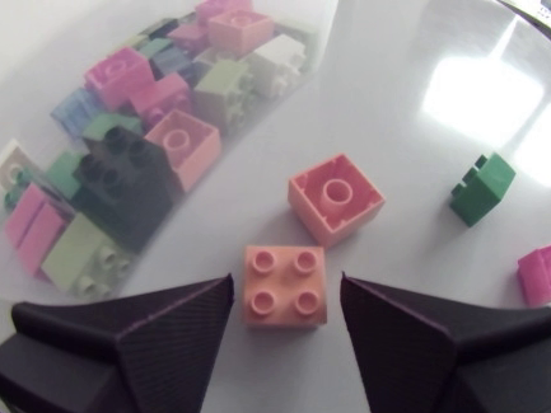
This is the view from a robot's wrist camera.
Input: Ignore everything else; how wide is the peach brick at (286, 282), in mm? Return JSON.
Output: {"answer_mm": 30}
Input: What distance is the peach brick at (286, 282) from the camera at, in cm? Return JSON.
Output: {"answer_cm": 10.1}
